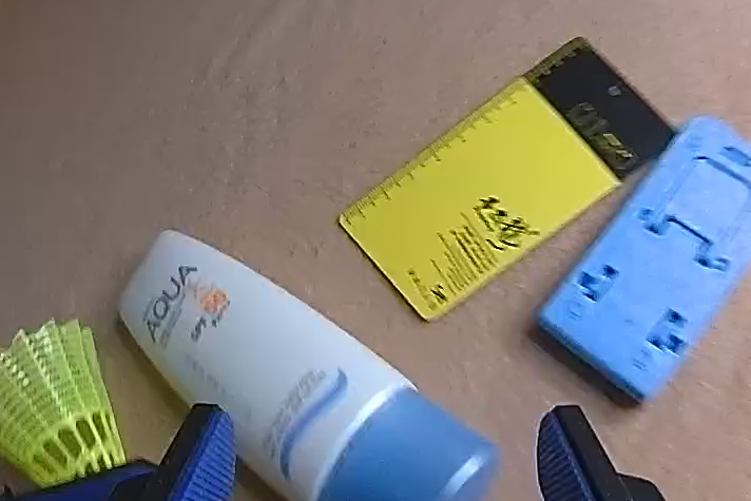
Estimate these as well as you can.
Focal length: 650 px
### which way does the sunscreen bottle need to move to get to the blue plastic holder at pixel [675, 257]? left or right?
right

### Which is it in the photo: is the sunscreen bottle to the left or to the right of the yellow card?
left

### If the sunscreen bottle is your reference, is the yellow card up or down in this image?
up

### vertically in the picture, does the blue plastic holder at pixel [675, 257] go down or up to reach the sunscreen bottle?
down

